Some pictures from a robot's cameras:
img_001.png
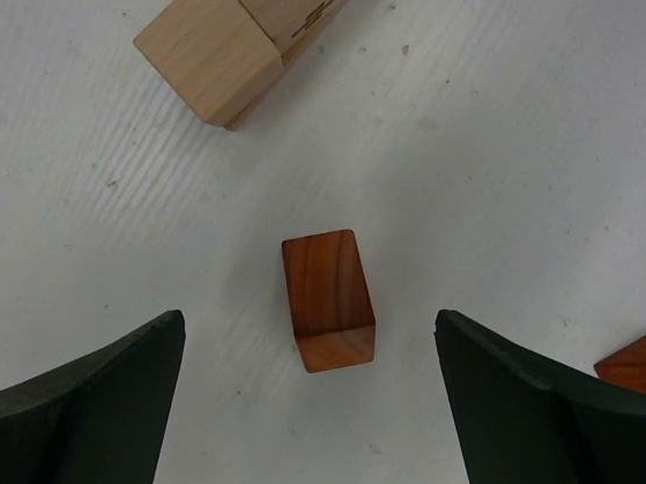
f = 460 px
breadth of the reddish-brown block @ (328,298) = 3.0 centimeters
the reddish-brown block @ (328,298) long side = 5.3 centimeters
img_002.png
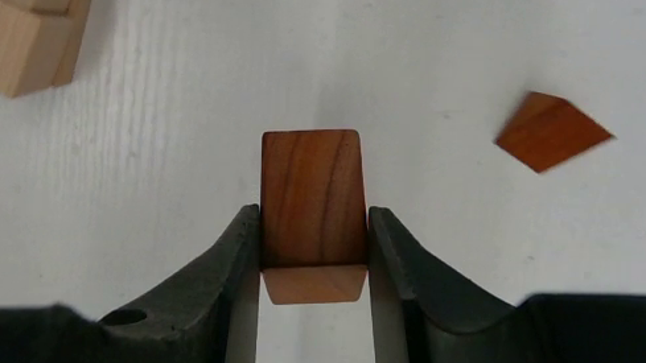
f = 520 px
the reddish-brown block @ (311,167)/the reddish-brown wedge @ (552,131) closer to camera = the reddish-brown block
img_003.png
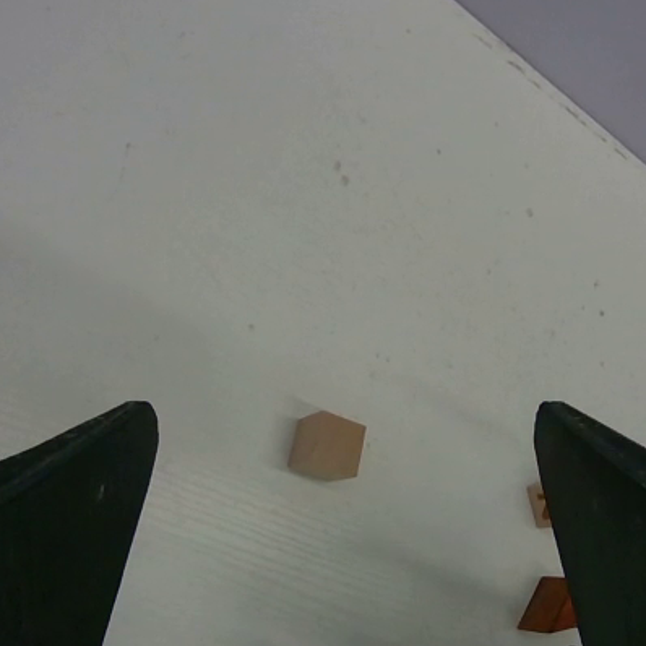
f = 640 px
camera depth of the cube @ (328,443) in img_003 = 35.8 centimeters
